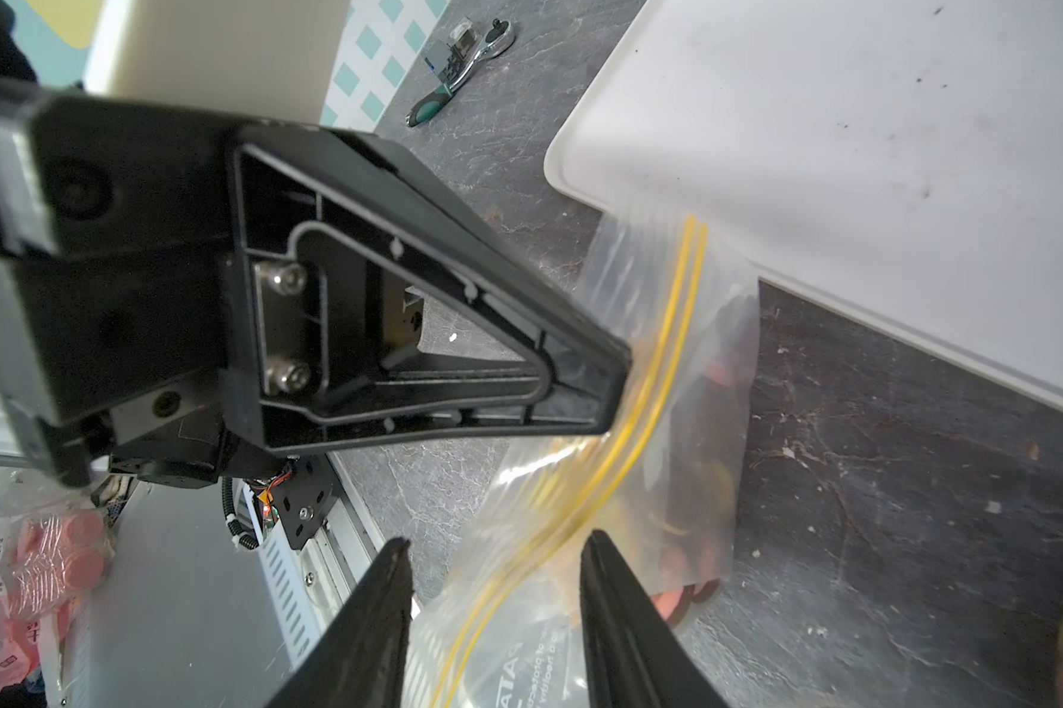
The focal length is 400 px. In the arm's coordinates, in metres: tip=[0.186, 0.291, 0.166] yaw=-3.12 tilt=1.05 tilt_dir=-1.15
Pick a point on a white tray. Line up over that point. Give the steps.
White tray: at (856, 129)
Where the gripper would land: (656, 562)
Gap right in the image ≈ 0.141 m
Gap up in the image ≈ 0.199 m
Image right, in the arm's axes = (cos(yaw), sin(yaw)) = (cos(-3.12), sin(-3.12)) = (-1.000, -0.022)
Image up, in the arm's axes = (-sin(yaw), cos(yaw)) = (0.022, -1.000)
Move = gap right × image right + gap up × image up = 0.141 × (-1.000, -0.022) + 0.199 × (0.022, -1.000) = (-0.137, -0.202) m
Target = tip + move = (0.186, 0.291) + (-0.137, -0.202) = (0.049, 0.089) m
Distance to move = √((-0.137)² + (-0.202)²) = 0.244 m
Already lined up (within 0.02 m)? 0.244 ≥ 0.02, so no
